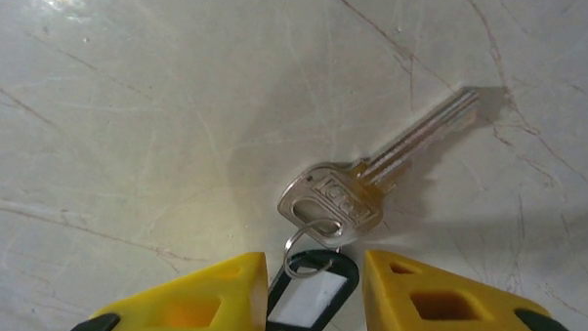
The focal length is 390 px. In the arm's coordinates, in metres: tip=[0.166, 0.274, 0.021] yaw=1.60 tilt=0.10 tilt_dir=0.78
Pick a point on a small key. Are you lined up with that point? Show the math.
Small key: pixel (339, 192)
Where the gripper would land: (311, 242)
Gap right in the picture ≈ 0.007 m
Gap up in the picture ≈ 0.017 m
Picture right, in the arm's axes = (cos(yaw), sin(yaw)) = (cos(1.60), sin(1.60)) = (-0.029, 1.000)
Picture up, in the arm's axes = (-sin(yaw), cos(yaw)) = (-1.000, -0.029)
Move = gap right × picture right + gap up × picture up = 0.007 × (-0.029, 1.000) + 0.017 × (-1.000, -0.029) = (-0.017, 0.007) m
Goal = tip + move = (0.166, 0.274) + (-0.017, 0.007) = (0.149, 0.281) m
Length of the move = √((-0.017)² + 0.007²) = 0.018 m
Lined up (within 0.02 m)? 0.018 < 0.02, so yes
